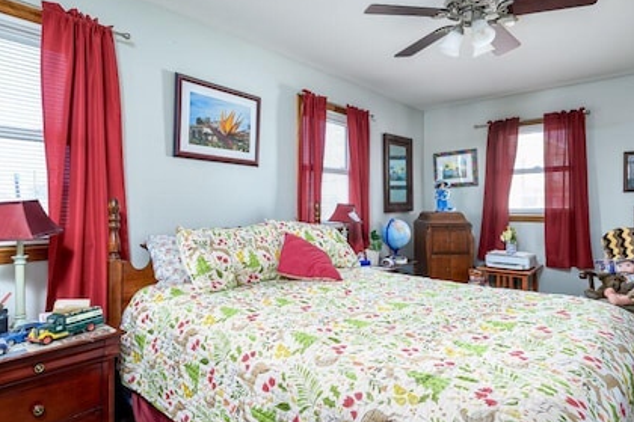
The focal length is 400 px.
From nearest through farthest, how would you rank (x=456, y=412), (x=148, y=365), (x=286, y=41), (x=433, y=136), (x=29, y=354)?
(x=456, y=412), (x=29, y=354), (x=148, y=365), (x=286, y=41), (x=433, y=136)

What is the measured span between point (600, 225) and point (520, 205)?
80 cm

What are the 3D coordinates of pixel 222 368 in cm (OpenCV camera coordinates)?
(-36, 61, 157)

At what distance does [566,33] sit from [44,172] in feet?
12.0

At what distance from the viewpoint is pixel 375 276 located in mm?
2732

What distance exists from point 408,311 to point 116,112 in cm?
201

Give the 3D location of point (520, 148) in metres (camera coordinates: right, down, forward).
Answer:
(2.37, -0.73, 4.52)

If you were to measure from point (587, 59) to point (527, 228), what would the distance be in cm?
189

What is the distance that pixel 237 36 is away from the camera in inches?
125

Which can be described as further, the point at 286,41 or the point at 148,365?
the point at 286,41

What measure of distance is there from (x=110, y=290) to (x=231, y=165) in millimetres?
1248

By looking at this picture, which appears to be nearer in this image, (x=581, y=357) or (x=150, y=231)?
(x=581, y=357)

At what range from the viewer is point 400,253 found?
16.1ft

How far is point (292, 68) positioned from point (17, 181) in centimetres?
227

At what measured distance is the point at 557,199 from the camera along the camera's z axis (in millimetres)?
4185

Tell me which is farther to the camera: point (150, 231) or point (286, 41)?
point (286, 41)

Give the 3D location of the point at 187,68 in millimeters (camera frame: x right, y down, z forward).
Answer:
(-908, -1017, 2864)

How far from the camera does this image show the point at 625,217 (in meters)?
3.95

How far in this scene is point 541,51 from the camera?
10.9 ft

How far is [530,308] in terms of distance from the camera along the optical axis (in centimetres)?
184

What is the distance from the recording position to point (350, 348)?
53.8 inches

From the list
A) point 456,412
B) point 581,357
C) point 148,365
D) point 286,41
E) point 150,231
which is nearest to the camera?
point 456,412

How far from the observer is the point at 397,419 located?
1.03m
